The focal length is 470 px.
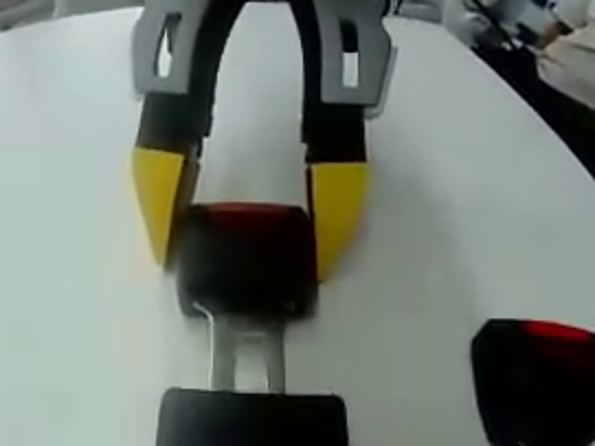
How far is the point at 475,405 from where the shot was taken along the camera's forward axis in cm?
15.5

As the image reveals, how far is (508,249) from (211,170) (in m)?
0.160

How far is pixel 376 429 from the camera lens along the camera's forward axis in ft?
0.469

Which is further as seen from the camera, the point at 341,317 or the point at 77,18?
the point at 77,18

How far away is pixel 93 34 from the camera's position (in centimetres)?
45.6

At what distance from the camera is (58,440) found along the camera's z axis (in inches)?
4.86

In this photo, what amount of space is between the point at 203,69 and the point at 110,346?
0.114 m

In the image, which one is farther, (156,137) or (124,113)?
(124,113)

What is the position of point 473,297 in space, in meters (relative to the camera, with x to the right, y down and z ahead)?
(0.079, 0.029, 0.198)

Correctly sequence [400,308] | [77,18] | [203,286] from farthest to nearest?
[77,18]
[400,308]
[203,286]

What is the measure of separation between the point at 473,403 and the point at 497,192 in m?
0.156

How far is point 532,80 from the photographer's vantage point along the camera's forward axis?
89.5 centimetres

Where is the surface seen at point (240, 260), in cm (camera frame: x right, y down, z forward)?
(-2.0, 1.3, 16.6)

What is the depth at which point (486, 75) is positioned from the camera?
1.506ft

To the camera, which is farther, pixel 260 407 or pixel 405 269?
pixel 405 269

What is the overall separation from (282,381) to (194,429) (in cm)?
5.0

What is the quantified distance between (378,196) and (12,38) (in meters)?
0.503

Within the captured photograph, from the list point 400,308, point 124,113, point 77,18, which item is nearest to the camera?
point 400,308

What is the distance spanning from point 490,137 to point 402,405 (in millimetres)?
250

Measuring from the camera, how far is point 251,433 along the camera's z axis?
106 mm

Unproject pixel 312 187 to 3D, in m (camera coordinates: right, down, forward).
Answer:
(0.006, -0.013, 0.175)

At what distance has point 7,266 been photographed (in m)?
0.180

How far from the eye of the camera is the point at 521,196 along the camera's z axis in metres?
0.275
